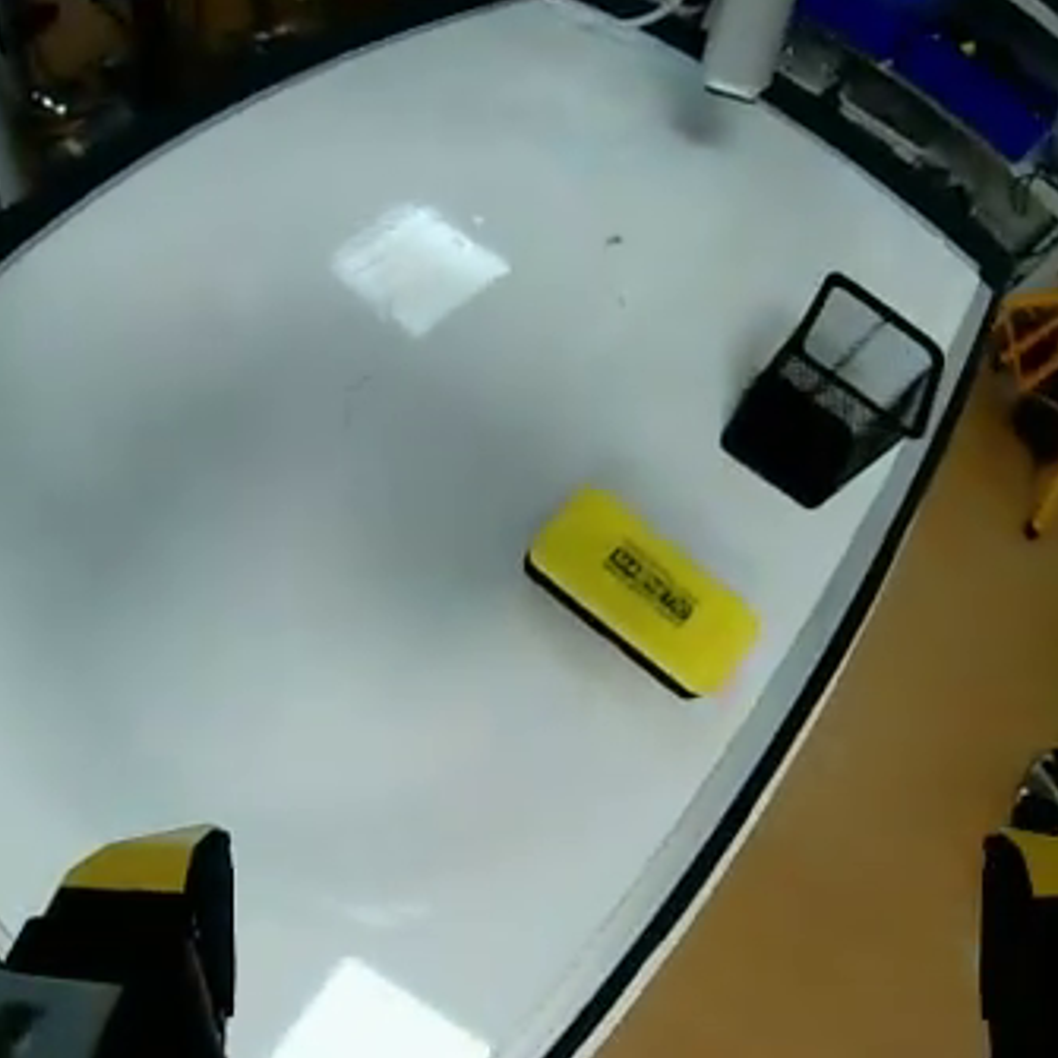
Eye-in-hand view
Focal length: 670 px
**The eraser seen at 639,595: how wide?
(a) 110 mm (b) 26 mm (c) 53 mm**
c

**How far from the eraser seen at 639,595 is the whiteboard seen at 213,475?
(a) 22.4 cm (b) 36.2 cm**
a

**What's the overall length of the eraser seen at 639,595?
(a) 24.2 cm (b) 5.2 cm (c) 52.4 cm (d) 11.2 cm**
d

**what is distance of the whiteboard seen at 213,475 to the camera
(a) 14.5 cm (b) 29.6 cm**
b

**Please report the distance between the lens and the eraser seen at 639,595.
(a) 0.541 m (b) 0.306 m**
b

